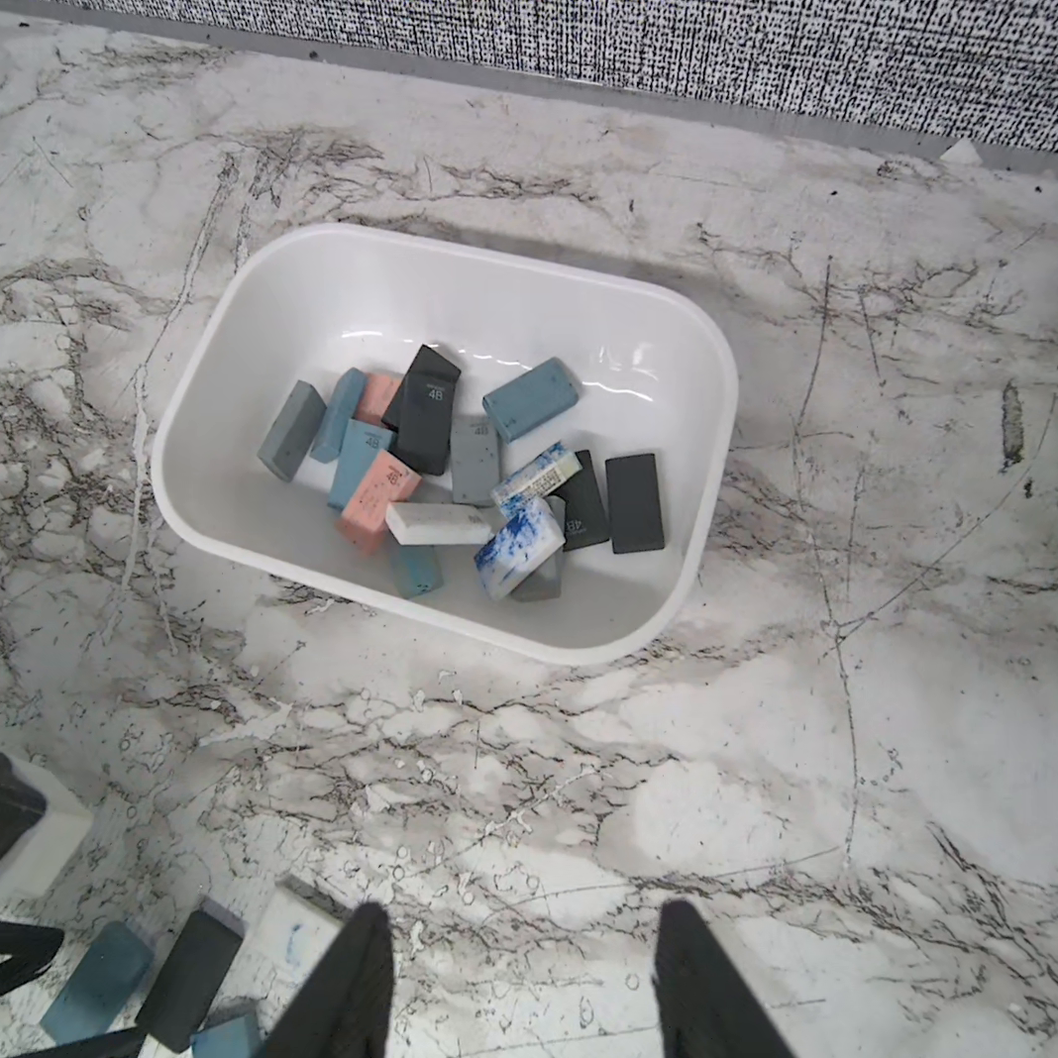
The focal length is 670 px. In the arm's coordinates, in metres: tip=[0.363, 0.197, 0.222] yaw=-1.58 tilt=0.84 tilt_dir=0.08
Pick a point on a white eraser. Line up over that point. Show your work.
White eraser: at (429, 524)
Spot straight below the gripper: (580, 881)
Offset right in the image ≈ -0.065 m
Offset up in the image ≈ 0.143 m
Image right, in the arm's axes = (cos(yaw), sin(yaw)) = (cos(-1.58), sin(-1.58)) = (-0.009, -1.000)
Image up, in the arm's axes = (-sin(yaw), cos(yaw)) = (1.000, -0.009)
Move = offset right · image right + offset up · image up = -0.065 · (-0.009, -1.000) + 0.143 · (1.000, -0.009) = (0.144, 0.064) m
Target = tip + move = (0.363, 0.197) + (0.144, 0.064) = (0.507, 0.261) m
Distance to move = √(0.144² + 0.064²) = 0.158 m
Lined up before the move (within 0.02 m)? 0.158 ≥ 0.02, so no
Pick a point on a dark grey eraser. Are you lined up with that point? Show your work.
Dark grey eraser: at (290, 437)
Spot straight below the gripper: (580, 881)
Offset right in the image ≈ -0.145 m
Offset up in the image ≈ 0.199 m
Image right, in the arm's axes = (cos(yaw), sin(yaw)) = (cos(-1.58), sin(-1.58)) = (-0.009, -1.000)
Image up, in the arm's axes = (-sin(yaw), cos(yaw)) = (1.000, -0.009)
Move = offset right · image right + offset up · image up = -0.145 · (-0.009, -1.000) + 0.199 · (1.000, -0.009) = (0.200, 0.143) m
Target = tip + move = (0.363, 0.197) + (0.200, 0.143) = (0.563, 0.340) m
Distance to move = √(0.200² + 0.143²) = 0.246 m
Lined up (within 0.02 m)? 0.246 ≥ 0.02, so no
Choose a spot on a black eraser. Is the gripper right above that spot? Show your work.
Black eraser: at (627, 471)
Spot straight below the gripper: (580, 881)
Offset right in the image ≈ 0.028 m
Offset up in the image ≈ 0.176 m
Image right, in the arm's axes = (cos(yaw), sin(yaw)) = (cos(-1.58), sin(-1.58)) = (-0.009, -1.000)
Image up, in the arm's axes = (-sin(yaw), cos(yaw)) = (1.000, -0.009)
Move = offset right · image right + offset up · image up = 0.028 · (-0.009, -1.000) + 0.176 · (1.000, -0.009) = (0.176, -0.030) m
Target = tip + move = (0.363, 0.197) + (0.176, -0.030) = (0.539, 0.167) m
Distance to move = √(0.176² + (-0.030)²) = 0.179 m
Lined up (within 0.02 m)? 0.179 ≥ 0.02, so no
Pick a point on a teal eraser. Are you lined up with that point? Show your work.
Teal eraser: at (344, 404)
Spot straight below the gripper: (580, 881)
Offset right in the image ≈ -0.117 m
Offset up in the image ≈ 0.214 m
Image right, in the arm's axes = (cos(yaw), sin(yaw)) = (cos(-1.58), sin(-1.58)) = (-0.009, -1.000)
Image up, in the arm's axes = (-sin(yaw), cos(yaw)) = (1.000, -0.009)
Move = offset right · image right + offset up · image up = -0.117 · (-0.009, -1.000) + 0.214 · (1.000, -0.009) = (0.215, 0.115) m
Target = tip + move = (0.363, 0.197) + (0.215, 0.115) = (0.578, 0.312) m
Distance to move = √(0.215² + 0.115²) = 0.244 m
Lined up (within 0.02 m)? 0.244 ≥ 0.02, so no
